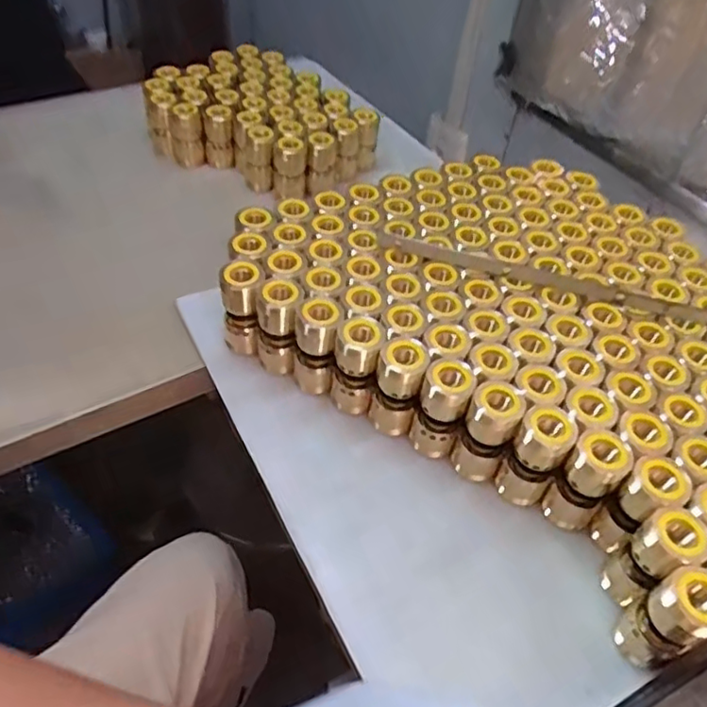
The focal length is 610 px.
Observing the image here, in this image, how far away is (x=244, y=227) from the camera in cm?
60.9

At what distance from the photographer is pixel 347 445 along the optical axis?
1.770 ft

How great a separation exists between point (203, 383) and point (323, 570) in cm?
23.8

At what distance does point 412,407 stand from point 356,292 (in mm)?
115

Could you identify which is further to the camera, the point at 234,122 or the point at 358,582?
the point at 234,122

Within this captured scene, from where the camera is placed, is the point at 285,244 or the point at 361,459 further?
the point at 285,244

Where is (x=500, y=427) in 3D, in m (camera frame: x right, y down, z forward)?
(0.115, 0.058, 0.483)

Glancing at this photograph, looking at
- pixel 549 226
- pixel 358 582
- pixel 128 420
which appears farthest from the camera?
pixel 549 226

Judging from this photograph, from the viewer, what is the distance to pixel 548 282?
589mm

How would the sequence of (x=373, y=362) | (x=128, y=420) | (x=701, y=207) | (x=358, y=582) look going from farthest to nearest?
(x=701, y=207) > (x=128, y=420) > (x=373, y=362) > (x=358, y=582)

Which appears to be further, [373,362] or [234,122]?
[234,122]

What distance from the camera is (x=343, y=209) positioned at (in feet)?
2.094

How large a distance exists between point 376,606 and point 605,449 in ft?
0.676

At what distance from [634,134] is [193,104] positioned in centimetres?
58.1

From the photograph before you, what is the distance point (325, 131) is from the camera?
2.645 ft

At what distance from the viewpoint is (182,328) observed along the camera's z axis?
0.672 m

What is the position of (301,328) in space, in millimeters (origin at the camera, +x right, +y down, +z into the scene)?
(-46, -22, 540)

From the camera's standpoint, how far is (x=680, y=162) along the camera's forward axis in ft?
2.486

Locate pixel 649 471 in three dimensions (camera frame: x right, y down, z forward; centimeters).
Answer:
(21.7, 8.6, 45.1)

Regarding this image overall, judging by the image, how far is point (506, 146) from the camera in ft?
3.314

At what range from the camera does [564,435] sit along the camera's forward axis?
0.464 m

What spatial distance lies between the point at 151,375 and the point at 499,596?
0.361 m

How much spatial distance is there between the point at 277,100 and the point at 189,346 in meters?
0.390
